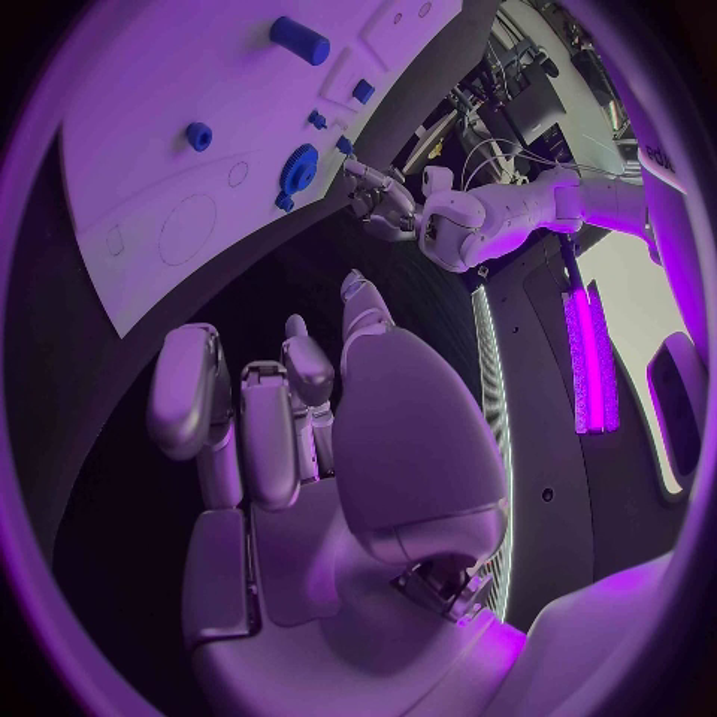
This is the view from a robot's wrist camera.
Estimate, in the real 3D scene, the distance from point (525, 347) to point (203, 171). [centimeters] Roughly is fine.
~201 centimeters

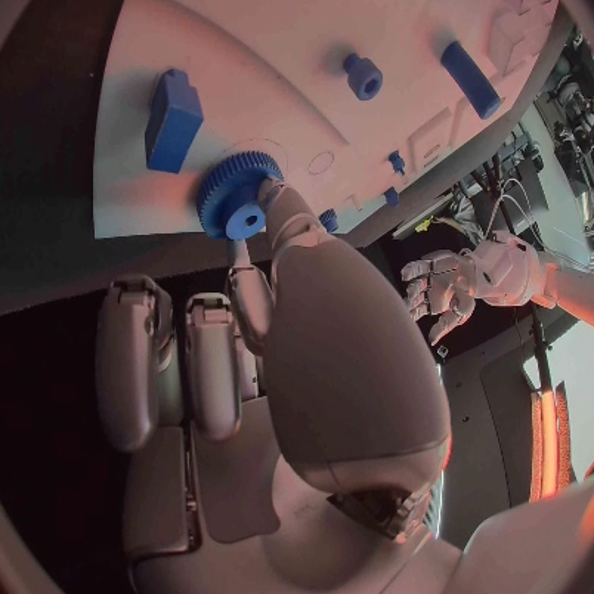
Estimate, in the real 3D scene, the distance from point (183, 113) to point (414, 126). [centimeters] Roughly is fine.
~20 centimeters

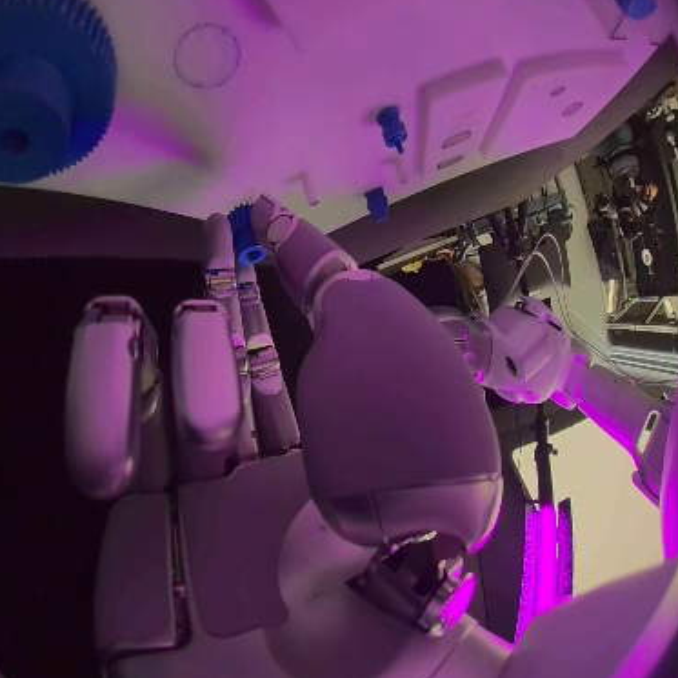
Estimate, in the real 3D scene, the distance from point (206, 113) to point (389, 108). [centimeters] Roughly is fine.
~10 centimeters

